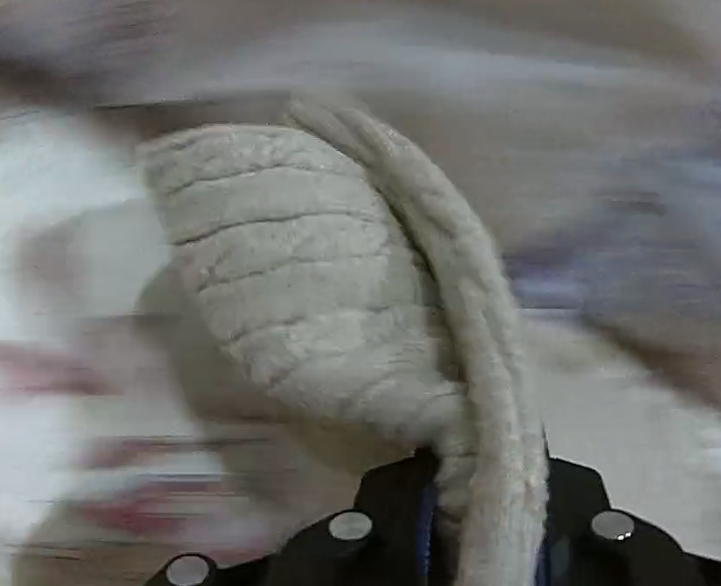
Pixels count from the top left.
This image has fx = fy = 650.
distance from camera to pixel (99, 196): 211 mm.
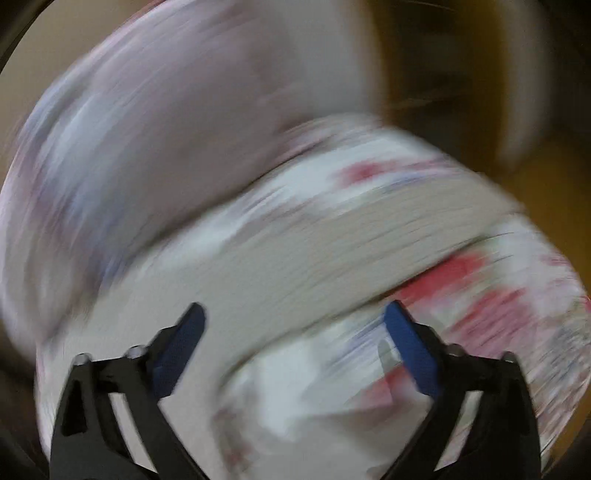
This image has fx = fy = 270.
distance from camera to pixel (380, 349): 149 mm.
